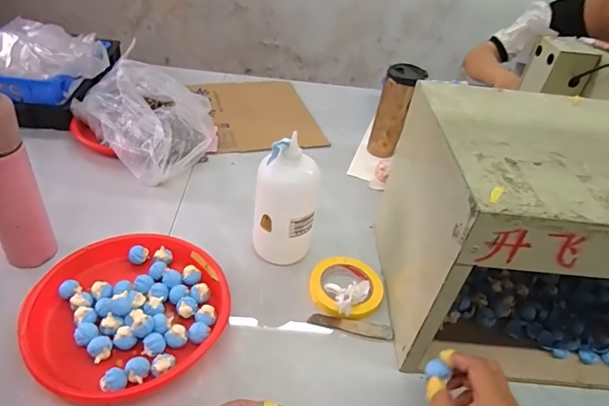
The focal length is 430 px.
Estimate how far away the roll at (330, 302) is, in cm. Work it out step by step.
Edge pixels: (308, 287), (384, 287)
True size ≈ 11.5 cm
Apparent size = 384 − 308 = 76 px
Distance = focal length × true size ÷ apparent size = 430 × 11.5 ÷ 76 = 65.1 cm
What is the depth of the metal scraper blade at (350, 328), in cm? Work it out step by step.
Edge pixels: (307, 319), (393, 334)
True size ≈ 12.5 cm
Apparent size = √((393 − 307)² + (334 − 319)²) = 87 px
Distance = focal length × true size ÷ apparent size = 430 × 12.5 ÷ 87 = 61.8 cm
